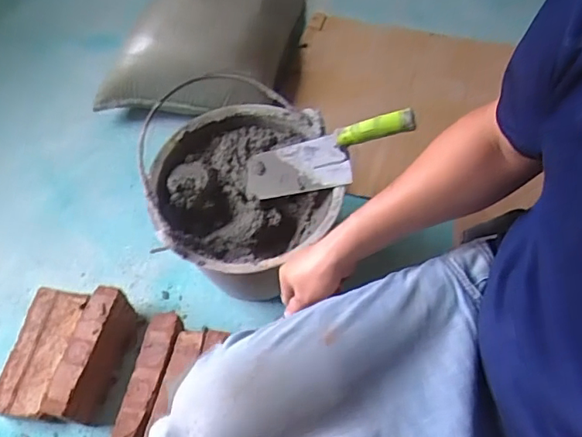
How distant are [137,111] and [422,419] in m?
0.98

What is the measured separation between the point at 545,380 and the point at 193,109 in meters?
0.99

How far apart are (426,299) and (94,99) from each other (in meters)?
0.94

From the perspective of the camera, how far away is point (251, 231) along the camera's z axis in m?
0.90

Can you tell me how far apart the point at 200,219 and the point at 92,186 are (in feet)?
1.34

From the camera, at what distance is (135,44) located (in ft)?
4.14

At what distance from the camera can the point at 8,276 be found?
107.3cm

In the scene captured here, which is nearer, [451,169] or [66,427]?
[451,169]

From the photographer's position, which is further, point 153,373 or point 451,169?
point 153,373

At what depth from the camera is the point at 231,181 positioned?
92.3 centimetres

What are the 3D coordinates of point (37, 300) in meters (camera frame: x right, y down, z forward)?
(-0.462, 0.149, 0.980)

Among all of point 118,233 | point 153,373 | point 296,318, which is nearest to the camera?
point 296,318

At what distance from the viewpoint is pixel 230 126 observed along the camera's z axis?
944mm

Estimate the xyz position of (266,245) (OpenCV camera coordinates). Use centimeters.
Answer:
(-4.2, 4.5, 91.6)

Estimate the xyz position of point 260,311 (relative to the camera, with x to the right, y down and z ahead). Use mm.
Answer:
(-58, 175, 1018)

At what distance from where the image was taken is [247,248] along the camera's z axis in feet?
2.94

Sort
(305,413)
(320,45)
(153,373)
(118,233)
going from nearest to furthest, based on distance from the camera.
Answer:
(305,413), (153,373), (118,233), (320,45)

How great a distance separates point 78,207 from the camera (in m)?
1.17

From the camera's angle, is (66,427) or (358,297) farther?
(66,427)

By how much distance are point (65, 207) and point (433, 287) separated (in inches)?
34.57

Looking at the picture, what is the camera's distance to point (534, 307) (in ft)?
1.31

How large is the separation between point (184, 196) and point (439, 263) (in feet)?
1.50

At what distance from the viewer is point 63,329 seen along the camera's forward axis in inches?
37.95
